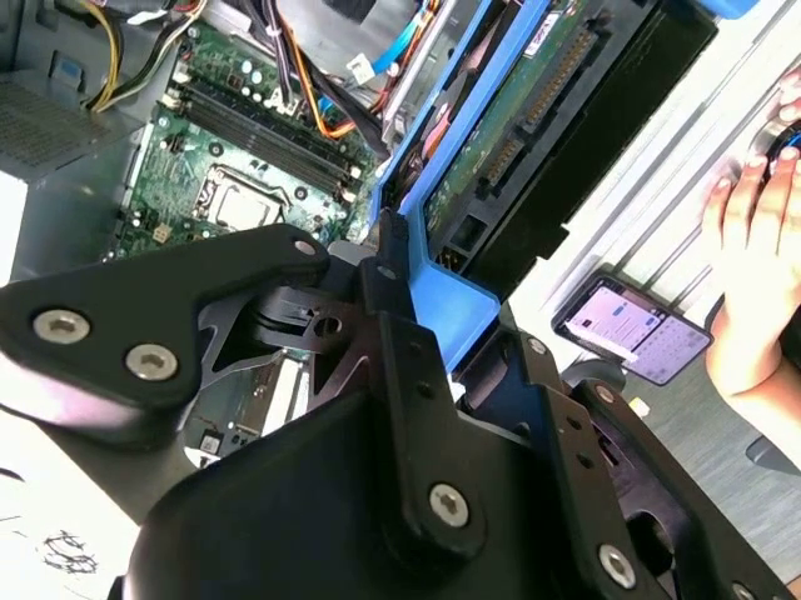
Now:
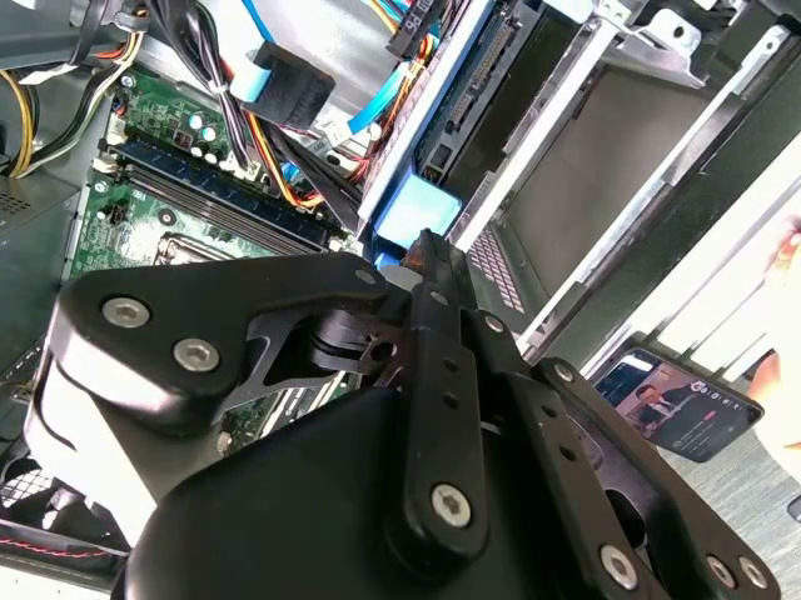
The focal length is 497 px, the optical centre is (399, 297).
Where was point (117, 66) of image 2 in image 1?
[186, 19]
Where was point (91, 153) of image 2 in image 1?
[157, 93]
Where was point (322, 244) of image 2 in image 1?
[345, 171]
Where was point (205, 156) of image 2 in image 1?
[253, 95]
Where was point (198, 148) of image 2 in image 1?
[247, 88]
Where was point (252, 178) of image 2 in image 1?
[291, 113]
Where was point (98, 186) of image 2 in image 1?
[161, 121]
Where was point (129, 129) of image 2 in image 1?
[191, 72]
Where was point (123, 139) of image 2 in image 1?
[188, 78]
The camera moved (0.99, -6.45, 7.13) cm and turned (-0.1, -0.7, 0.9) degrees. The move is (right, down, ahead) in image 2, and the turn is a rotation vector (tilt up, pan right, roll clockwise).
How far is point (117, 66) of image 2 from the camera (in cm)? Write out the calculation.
In image 1: (186, 19)
Lens distortion: small
Corrected for the turn = (186, 19) rotated by (0.1, 0.7, -0.9) degrees = (189, 23)
Parallax in x = 189 - 117 = 72 px
Pixels from centre = 189 - 399 = -210 px
Depth = (focal length × move right - pixels from centre × move ahead) / parallax = (497 × 0.99 - (-210) × 7.13) / 72 = (492.03 - (-1497.3)) / 72 = 1989.33 / 72 = 27.6 cm
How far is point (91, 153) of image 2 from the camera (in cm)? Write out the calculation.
In image 1: (157, 93)
Lens distortion: small
Corrected for the turn = (157, 93) rotated by (0.1, 0.7, -0.9) degrees = (161, 97)
Parallax in x = 161 - 91 = 70 px
Pixels from centre = 161 - 399 = -238 px
Depth = (focal length × move right - pixels from centre × move ahead) / parallax = (497 × 0.99 - (-238) × 7.13) / 70 = (492.03 - (-1696.94)) / 70 = 2188.97 / 70 = 31.3 cm
